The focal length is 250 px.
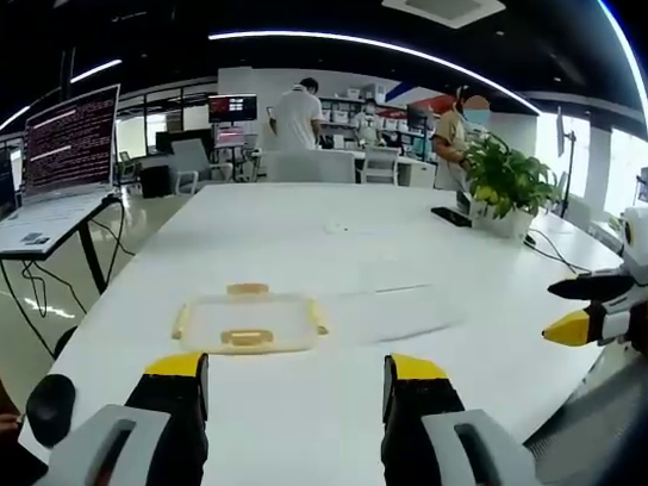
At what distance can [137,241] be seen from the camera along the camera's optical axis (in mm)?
1991

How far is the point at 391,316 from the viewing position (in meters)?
0.352

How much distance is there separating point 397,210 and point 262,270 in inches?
22.94

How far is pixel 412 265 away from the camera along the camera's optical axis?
1.635 feet

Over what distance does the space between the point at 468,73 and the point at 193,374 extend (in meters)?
5.856

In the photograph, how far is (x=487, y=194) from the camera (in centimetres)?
66.2

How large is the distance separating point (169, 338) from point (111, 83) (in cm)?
622.5

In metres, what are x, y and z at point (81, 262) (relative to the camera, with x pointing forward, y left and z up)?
(1.554, 2.280, -0.202)

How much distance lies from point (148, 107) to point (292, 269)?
5761mm

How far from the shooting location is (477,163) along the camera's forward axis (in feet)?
2.351

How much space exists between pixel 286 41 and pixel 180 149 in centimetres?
335.2

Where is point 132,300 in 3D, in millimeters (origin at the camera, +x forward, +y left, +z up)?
(314, 306, -96)

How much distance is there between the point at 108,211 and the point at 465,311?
439.0cm

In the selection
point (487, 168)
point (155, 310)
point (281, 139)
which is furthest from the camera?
point (281, 139)

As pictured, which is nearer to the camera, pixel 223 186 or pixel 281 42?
pixel 223 186

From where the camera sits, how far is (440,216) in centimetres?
83.3

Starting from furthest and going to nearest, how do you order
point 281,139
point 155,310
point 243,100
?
point 243,100 > point 281,139 > point 155,310

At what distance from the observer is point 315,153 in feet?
3.944

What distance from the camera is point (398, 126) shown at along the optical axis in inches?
194.13

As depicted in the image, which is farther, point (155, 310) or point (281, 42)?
point (281, 42)

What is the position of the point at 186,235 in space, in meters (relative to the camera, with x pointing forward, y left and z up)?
(0.557, 0.338, 0.019)

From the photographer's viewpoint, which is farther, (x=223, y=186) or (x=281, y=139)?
(x=281, y=139)

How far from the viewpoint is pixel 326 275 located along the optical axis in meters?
0.444
